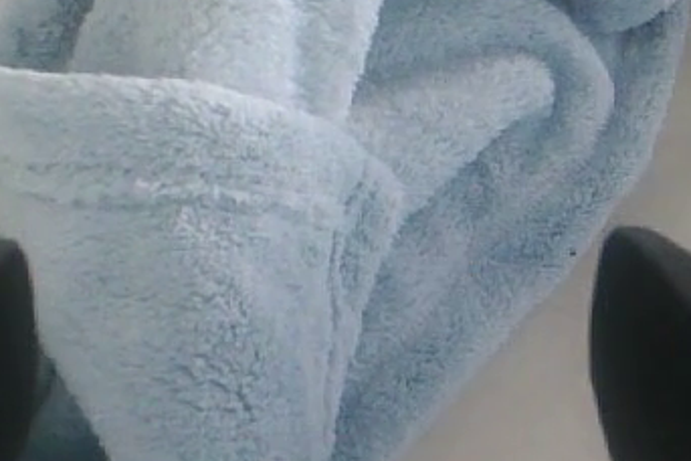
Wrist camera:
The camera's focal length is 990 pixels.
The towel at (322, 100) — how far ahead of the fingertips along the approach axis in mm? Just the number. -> 109
